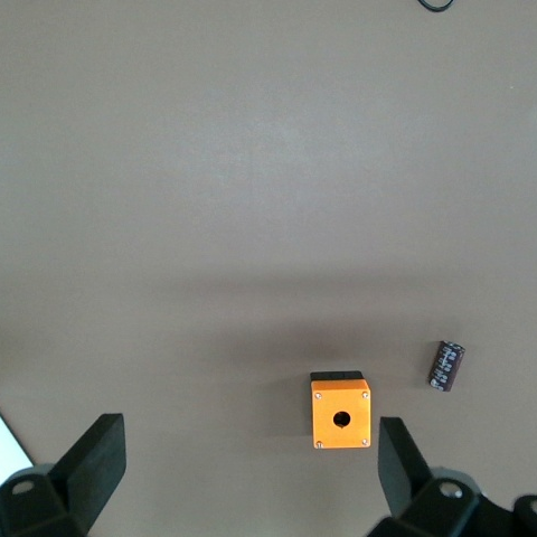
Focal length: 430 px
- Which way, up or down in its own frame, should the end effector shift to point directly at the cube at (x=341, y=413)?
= down
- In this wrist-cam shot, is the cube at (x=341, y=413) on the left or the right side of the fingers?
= right
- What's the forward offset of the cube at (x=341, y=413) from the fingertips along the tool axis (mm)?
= 378
